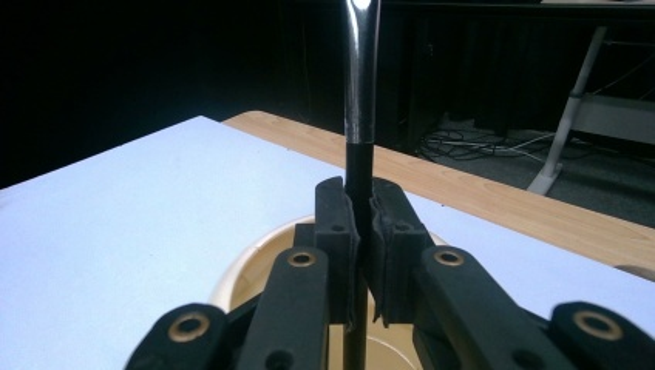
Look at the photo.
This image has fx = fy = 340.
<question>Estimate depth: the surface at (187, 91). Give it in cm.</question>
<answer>About 105.9 centimetres from the camera.</answer>
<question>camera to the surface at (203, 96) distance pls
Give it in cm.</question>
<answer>The surface at (203, 96) sits about 110.8 centimetres away.</answer>
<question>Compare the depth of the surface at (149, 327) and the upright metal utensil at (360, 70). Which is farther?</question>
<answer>That would be the surface at (149, 327).</answer>
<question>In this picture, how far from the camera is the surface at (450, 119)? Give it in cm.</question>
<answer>205.1 centimetres from the camera.</answer>
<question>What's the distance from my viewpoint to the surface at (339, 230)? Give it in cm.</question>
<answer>Estimated at 8.0 centimetres.</answer>
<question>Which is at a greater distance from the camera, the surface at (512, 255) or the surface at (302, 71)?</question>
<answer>The surface at (302, 71), I'd say.</answer>
